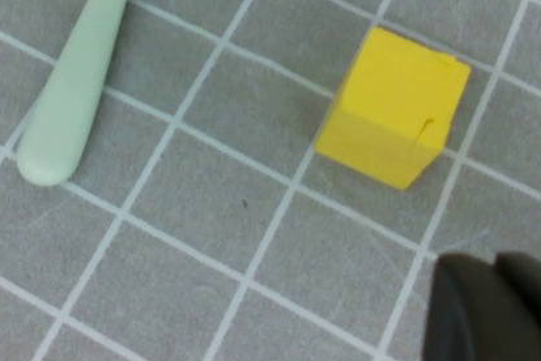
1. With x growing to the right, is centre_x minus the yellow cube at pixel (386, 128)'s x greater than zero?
no
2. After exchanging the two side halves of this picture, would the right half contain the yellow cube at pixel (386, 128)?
no
